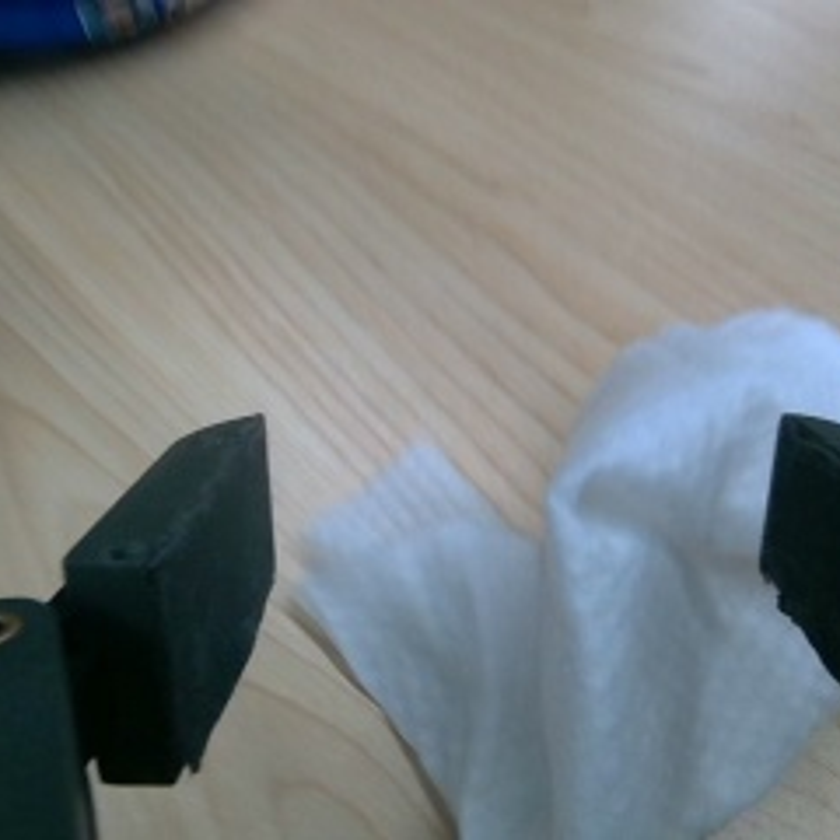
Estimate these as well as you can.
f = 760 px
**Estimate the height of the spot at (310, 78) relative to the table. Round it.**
approx. 0cm

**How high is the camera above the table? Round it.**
approx. 13cm

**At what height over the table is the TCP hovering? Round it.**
approx. 4cm

